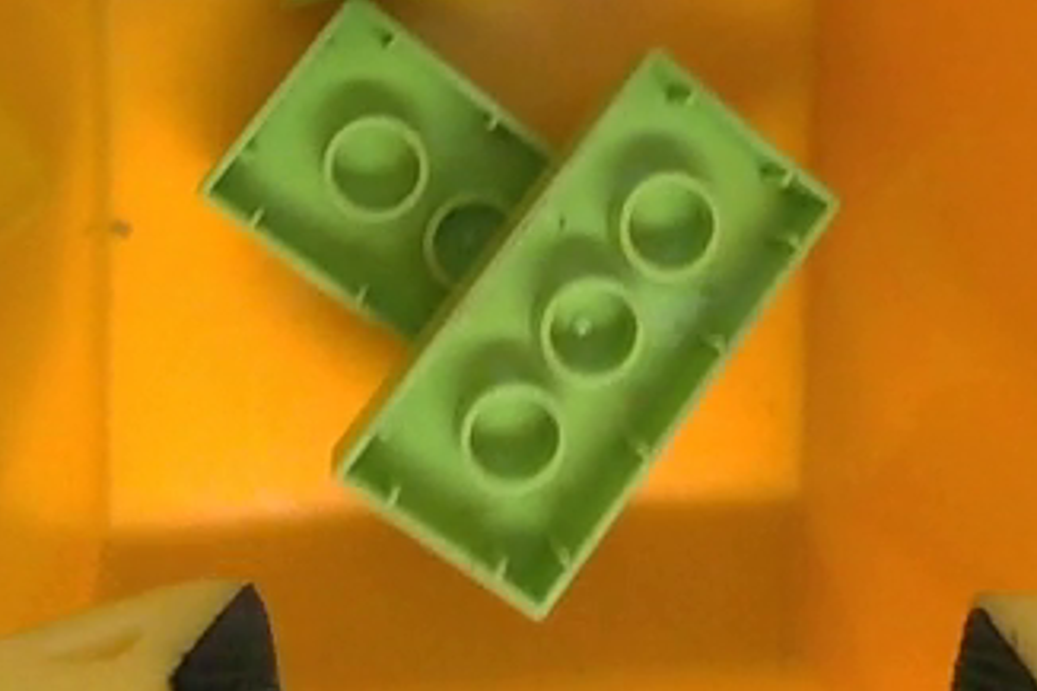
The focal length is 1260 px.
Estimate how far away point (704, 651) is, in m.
0.186
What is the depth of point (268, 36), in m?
0.166
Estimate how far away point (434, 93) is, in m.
0.159
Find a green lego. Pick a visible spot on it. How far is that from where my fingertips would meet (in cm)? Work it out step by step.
Where the fingertips would meet: at (613, 649), depth ≈ 9.4 cm
Green lego: at (520, 421), depth ≈ 15.1 cm
Ahead = object depth - fingertip depth = 15.1 - 9.4 = 5.7 cm
Right of the fingertips ≈ -1.1 cm
Down from the fingertips ≈ -0.7 cm
Total distance = √(ahead² + right² + down²) = √(5.7² + (-1.1)² + (-0.7)²) = 5.8 cm
